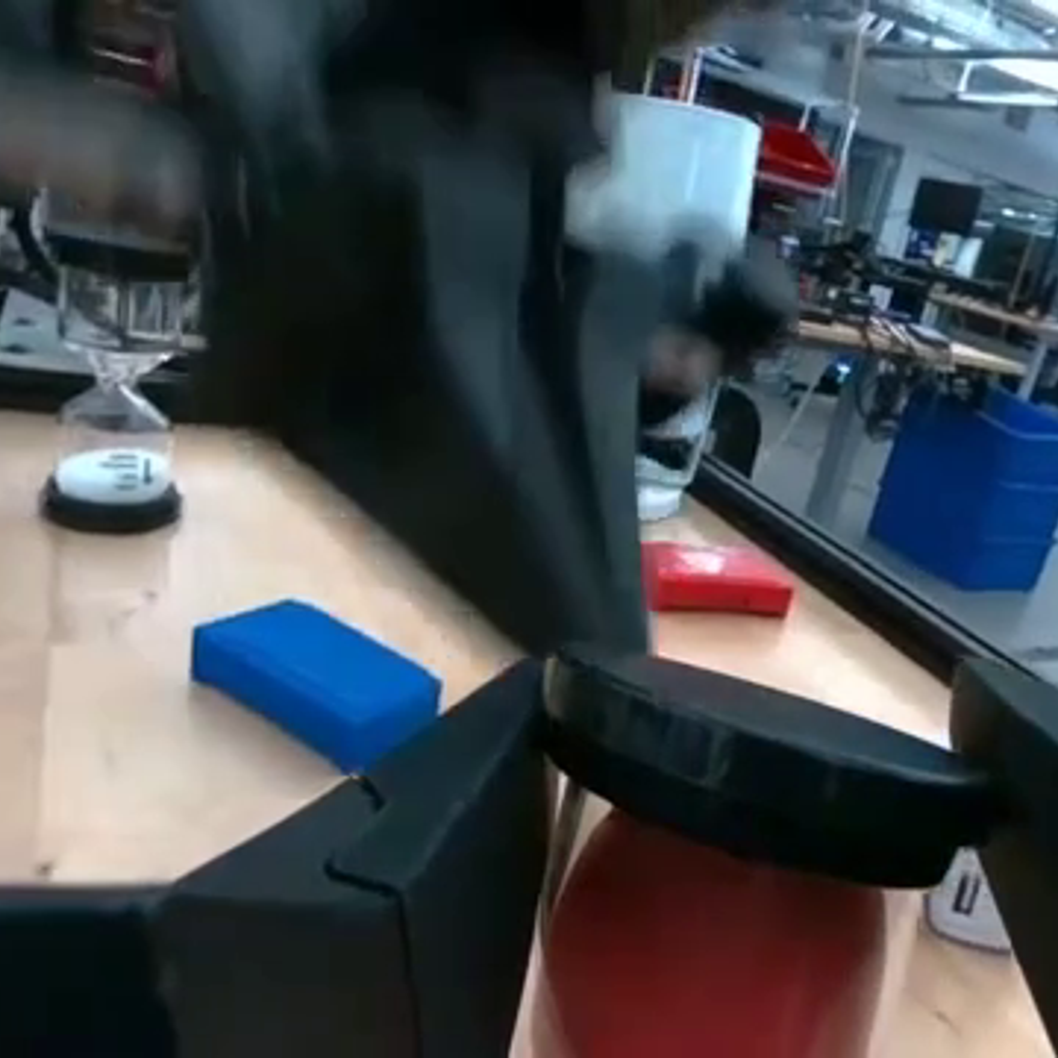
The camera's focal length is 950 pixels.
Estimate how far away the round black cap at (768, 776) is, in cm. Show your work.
True size: about 4.1 cm
Edge pixels: (547, 710), (981, 841)
Size in pixels = sqrt((981 - 547)^2 + (841 - 710)^2) = 453 px
Depth = focal length * true size / size in pixels = 950 * 4.1 / 453 = 8.6 cm
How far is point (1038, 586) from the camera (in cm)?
329.4
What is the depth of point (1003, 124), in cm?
503.4
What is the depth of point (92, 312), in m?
0.318
